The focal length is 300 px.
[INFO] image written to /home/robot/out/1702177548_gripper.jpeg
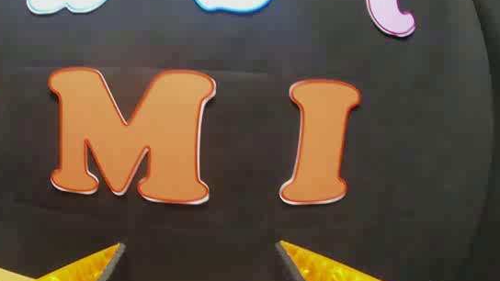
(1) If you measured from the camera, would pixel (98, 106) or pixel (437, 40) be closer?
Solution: Going with pixel (98, 106).
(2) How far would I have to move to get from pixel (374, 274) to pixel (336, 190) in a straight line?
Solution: Just about 38.0 centimetres.
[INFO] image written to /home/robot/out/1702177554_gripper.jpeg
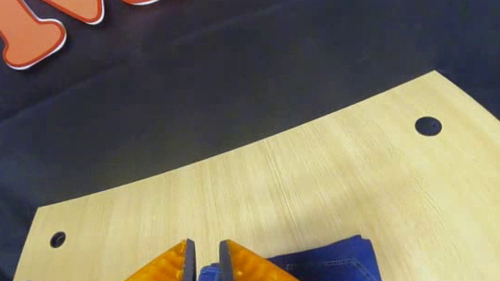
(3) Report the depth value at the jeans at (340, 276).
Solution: 32.8 centimetres from the camera.
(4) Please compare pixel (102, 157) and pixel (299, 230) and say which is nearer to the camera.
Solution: Pretty sure it's pixel (299, 230).
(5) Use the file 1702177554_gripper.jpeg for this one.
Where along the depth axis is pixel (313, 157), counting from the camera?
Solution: Somewhere near 54.8 centimetres.
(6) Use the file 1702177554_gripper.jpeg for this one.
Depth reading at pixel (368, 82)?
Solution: Estimated at 56.1 centimetres.
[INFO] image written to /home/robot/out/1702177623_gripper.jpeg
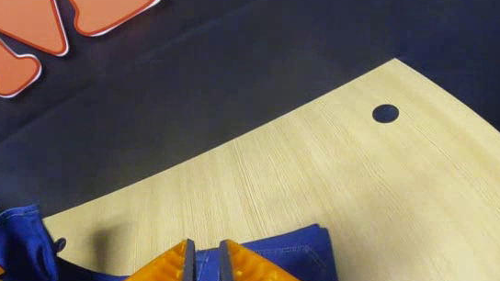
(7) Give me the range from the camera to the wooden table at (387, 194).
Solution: It's 43.1 centimetres away.
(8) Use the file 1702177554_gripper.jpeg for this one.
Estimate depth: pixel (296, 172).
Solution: 53.4 centimetres.
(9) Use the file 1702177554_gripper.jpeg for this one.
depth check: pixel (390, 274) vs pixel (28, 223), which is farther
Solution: The more distant is pixel (28, 223).
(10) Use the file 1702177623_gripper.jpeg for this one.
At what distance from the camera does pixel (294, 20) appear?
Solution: It's roughly 46.7 centimetres from the lens.
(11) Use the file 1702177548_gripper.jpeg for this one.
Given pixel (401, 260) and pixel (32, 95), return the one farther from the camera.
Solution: Pixel (401, 260).
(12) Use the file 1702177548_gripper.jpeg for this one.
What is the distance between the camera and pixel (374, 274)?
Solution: About 74.2 centimetres.
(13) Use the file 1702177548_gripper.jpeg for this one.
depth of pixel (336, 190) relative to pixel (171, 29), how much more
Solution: About 11.2 centimetres further away.
